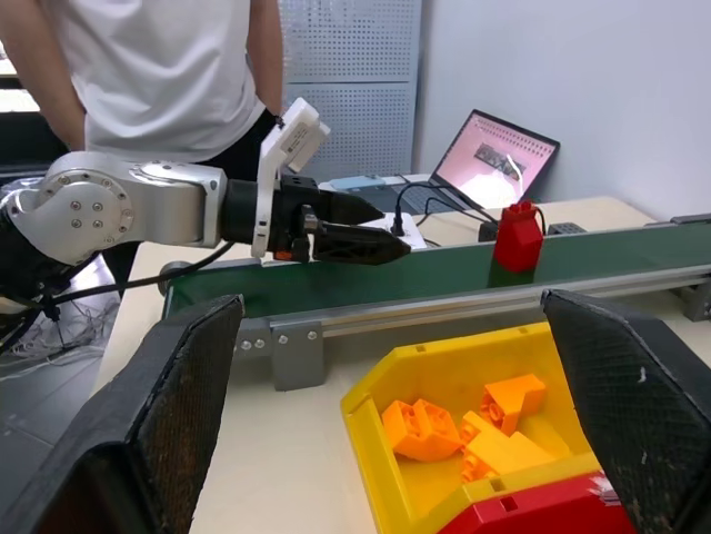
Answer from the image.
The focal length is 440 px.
| the white shirt @ (168, 72) camera range | 30 inches |
| the spot at pixel (236, 476)-the spot at pixel (230, 75) closer to camera | the spot at pixel (236, 476) |
| nearer of the spot at pixel (367, 391) and the spot at pixel (233, 327) | the spot at pixel (233, 327) |
| distance from camera to the spot at pixel (249, 241) | 13 inches |
| the spot at pixel (486, 269) distance to camera | 16 inches |
| the spot at pixel (454, 392) depth from viewpoint | 13 inches |
| the spot at pixel (230, 75) ↔ the white shirt @ (168, 72) distance | 4 inches |
